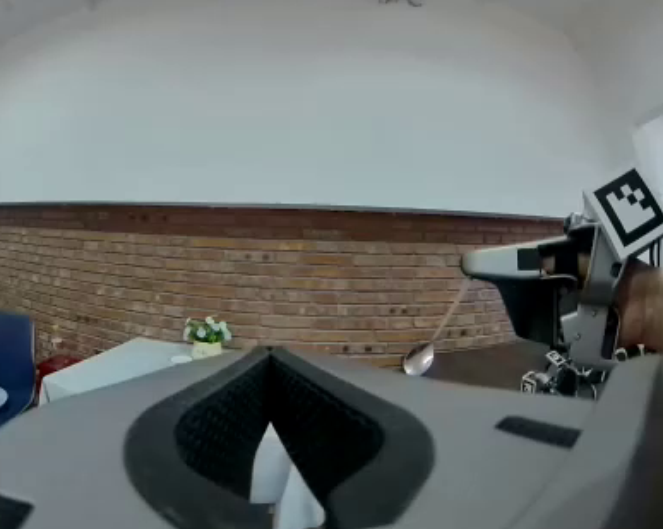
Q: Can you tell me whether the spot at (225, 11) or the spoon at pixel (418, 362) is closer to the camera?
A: The spoon at pixel (418, 362).
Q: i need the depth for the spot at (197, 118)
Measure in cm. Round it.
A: 98cm.
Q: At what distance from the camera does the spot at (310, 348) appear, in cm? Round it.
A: 120cm.
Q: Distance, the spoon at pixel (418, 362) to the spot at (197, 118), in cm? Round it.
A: 127cm.
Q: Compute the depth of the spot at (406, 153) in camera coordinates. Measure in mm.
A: 1148mm.
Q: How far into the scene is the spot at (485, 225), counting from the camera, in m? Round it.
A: 1.36m.
